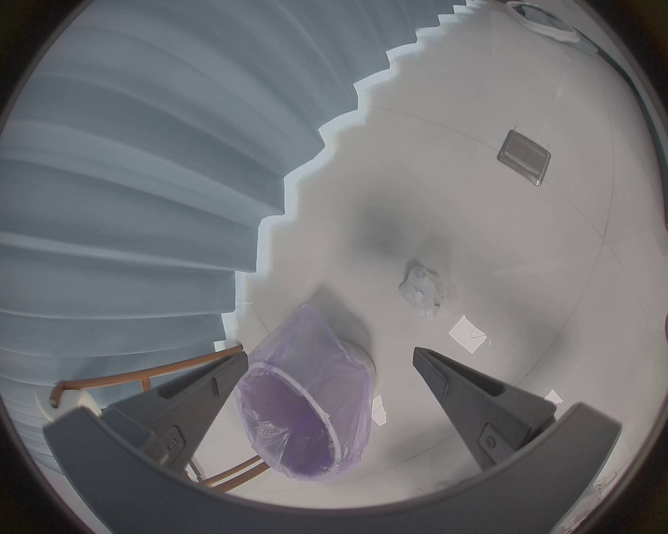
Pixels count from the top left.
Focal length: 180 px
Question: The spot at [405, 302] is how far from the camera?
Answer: 37.2 centimetres

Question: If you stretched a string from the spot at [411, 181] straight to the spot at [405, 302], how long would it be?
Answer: 27.1 centimetres

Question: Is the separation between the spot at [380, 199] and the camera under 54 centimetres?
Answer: yes

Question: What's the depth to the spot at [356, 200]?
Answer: 43.0 centimetres

